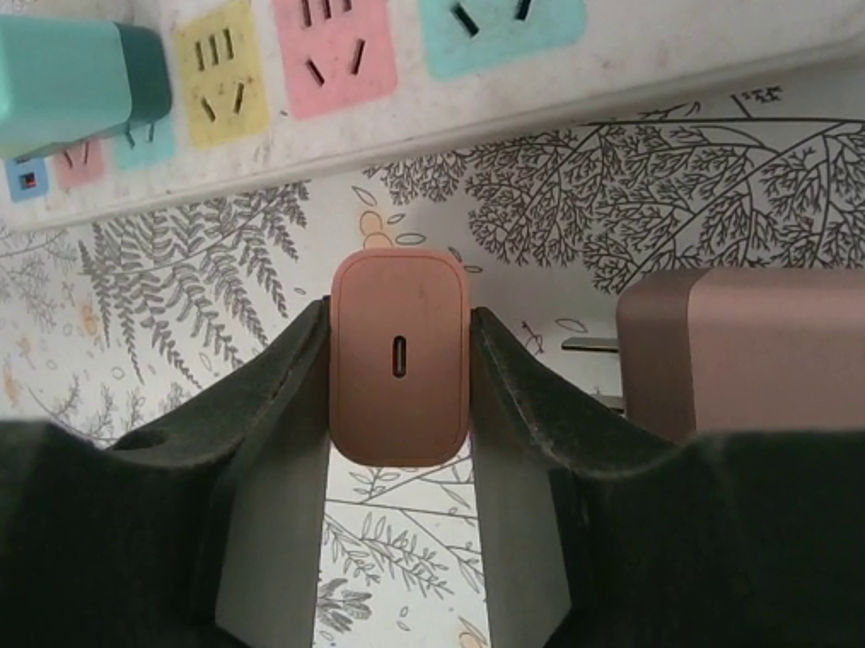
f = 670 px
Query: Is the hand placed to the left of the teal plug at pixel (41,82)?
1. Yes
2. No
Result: 2.
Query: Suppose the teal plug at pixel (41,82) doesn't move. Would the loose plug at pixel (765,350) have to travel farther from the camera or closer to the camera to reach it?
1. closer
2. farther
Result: 2.
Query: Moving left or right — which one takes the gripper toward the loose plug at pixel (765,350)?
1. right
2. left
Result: 1.
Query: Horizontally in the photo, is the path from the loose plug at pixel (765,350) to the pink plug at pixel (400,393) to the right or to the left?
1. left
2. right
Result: 1.
